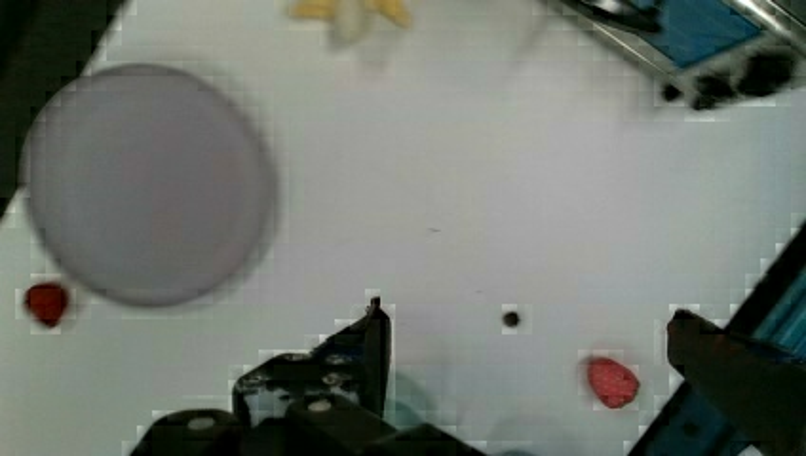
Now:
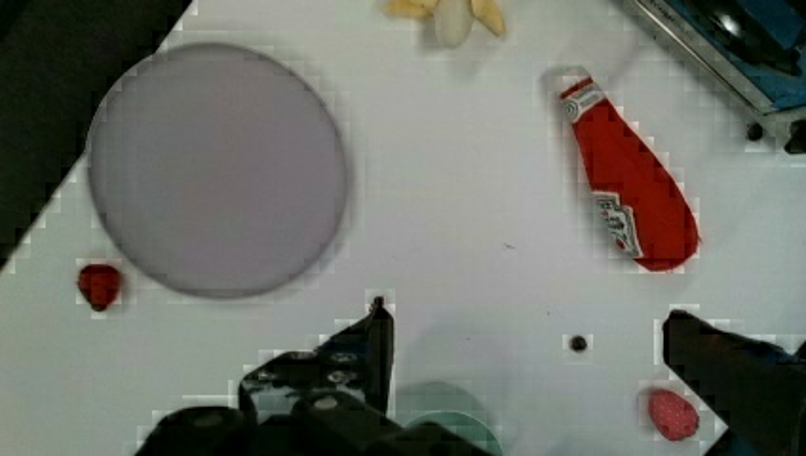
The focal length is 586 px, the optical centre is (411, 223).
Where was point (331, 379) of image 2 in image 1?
on the gripper
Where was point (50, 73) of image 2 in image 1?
hidden
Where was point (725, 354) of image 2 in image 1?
on the gripper
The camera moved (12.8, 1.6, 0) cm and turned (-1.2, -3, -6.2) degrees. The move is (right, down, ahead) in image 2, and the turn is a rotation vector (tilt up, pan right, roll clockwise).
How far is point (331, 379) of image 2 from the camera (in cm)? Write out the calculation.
Match in image 1: it moves with the camera, so can't triangulate
Depth ≈ 11.7 cm
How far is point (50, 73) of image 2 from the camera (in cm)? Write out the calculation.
Match in image 1: hidden, so can't triangulate
Depth ≈ 115.1 cm
